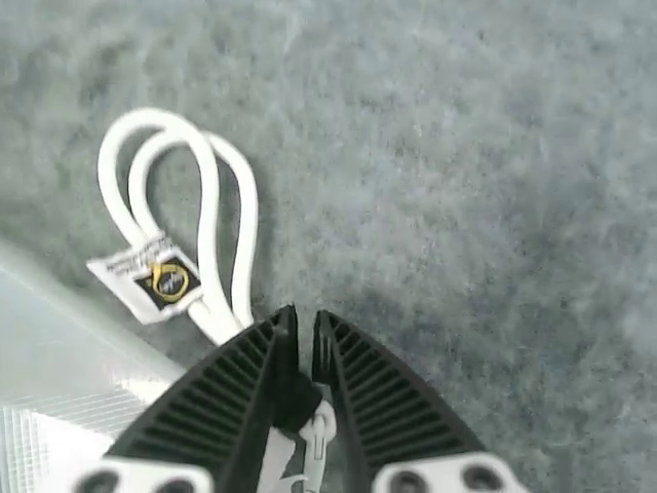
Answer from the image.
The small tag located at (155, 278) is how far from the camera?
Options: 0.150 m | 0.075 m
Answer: 0.150 m
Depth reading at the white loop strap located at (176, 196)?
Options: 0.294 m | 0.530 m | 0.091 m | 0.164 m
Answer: 0.164 m
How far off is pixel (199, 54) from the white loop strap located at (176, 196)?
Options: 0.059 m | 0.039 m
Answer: 0.059 m
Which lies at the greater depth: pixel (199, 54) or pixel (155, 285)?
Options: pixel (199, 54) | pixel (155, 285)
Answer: pixel (199, 54)
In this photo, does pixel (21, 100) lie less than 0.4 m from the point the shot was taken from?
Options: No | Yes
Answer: Yes
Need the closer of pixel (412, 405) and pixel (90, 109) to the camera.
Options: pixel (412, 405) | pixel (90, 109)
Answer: pixel (412, 405)
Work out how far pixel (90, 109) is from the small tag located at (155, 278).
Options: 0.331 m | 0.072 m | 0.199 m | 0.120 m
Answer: 0.072 m
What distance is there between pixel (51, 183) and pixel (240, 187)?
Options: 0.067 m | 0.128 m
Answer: 0.067 m
